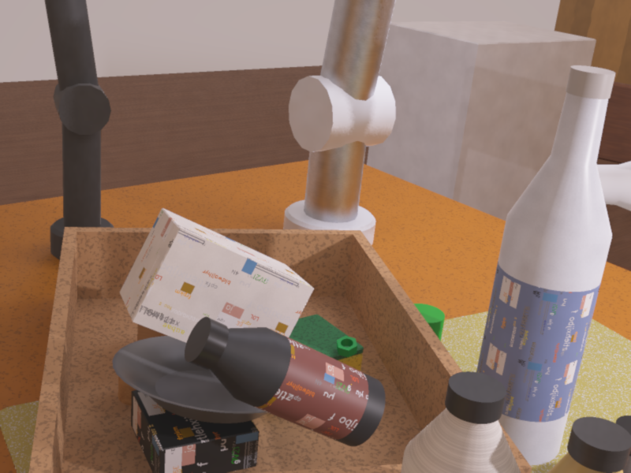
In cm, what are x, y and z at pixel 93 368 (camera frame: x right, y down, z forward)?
(-19.0, 11.3, 70.8)

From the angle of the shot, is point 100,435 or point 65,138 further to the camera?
point 65,138

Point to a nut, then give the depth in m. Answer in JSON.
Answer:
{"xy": [346, 350], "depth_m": 0.694}

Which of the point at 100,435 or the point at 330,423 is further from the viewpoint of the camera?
the point at 100,435

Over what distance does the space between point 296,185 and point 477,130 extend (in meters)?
1.566

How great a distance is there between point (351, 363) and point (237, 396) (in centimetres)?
21.0

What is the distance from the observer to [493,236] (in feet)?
3.675

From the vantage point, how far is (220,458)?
588mm

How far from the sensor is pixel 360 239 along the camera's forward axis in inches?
33.57

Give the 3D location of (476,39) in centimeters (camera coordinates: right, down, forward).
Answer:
(51.2, -62.7, 263.0)

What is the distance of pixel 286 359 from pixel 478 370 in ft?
0.674

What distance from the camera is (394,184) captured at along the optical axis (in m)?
1.295

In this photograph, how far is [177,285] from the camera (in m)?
0.577

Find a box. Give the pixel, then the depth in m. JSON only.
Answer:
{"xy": [208, 282], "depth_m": 0.584}

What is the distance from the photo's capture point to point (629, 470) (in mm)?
531

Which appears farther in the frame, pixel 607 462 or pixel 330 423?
pixel 330 423

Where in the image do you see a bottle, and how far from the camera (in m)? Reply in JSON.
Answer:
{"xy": [289, 380], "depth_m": 0.517}

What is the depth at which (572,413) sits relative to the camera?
2.368 ft

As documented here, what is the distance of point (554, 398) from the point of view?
2.052 ft

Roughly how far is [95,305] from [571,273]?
461 millimetres
